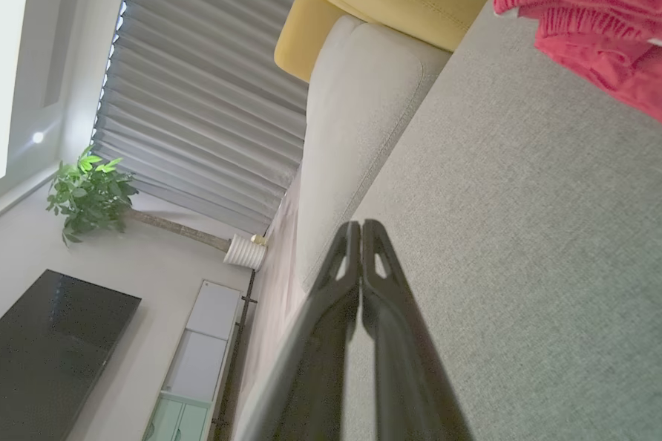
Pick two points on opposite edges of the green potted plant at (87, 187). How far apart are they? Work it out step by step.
True size ≈ 66.6 cm
Edge pixels: (74, 164), (110, 229)
Size in the image = √((110 − 74)² + (229 − 164)²) = 74 px
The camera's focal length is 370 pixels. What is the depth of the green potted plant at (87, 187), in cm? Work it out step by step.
Distance = focal length × true size ÷ size in the image = 370 × 66.6 ÷ 74 = 333.0 cm
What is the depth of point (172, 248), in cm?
364.4
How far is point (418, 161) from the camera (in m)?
0.355
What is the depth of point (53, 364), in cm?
227.8
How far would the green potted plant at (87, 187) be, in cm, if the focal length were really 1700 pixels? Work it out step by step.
Distance = focal length × true size ÷ size in the image = 1700 × 66.6 ÷ 74 = 1530.0 cm
